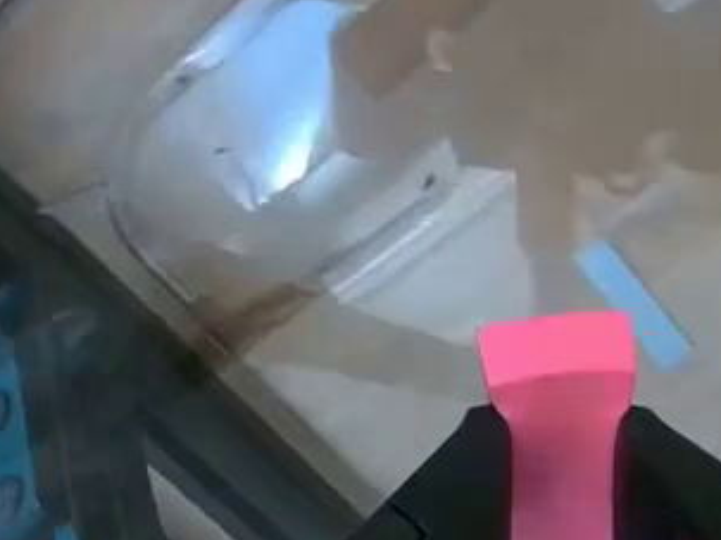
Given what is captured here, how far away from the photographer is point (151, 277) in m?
0.214

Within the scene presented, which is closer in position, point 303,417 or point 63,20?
point 63,20

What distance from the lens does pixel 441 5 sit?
0.563 feet

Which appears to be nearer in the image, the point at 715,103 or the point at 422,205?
the point at 715,103

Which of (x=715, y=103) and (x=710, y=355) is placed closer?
(x=715, y=103)

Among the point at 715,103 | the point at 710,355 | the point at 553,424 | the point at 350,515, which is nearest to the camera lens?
the point at 553,424

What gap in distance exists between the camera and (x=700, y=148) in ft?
0.559

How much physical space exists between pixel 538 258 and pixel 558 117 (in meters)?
0.035

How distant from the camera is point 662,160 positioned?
17.3cm

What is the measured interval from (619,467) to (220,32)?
0.457 ft

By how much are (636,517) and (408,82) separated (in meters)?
0.124

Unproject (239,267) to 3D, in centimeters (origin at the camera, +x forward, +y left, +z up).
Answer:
(20.8, 3.0, 0.0)

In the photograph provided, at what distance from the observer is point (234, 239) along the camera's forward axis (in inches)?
8.07

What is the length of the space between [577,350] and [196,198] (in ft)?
0.432

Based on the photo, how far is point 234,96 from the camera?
19.0cm

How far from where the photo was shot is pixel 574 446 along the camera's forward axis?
9.4 cm

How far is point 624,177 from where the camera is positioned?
0.177 metres

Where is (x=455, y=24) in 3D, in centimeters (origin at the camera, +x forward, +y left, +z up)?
(17.3, -2.2, 5.4)

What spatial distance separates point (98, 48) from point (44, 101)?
0.067 ft

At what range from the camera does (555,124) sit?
0.577 ft

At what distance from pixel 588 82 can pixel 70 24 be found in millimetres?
119

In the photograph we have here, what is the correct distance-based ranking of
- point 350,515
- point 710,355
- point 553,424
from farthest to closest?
point 350,515, point 710,355, point 553,424

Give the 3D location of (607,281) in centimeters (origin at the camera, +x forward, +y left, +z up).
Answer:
(18.8, -6.2, -0.3)
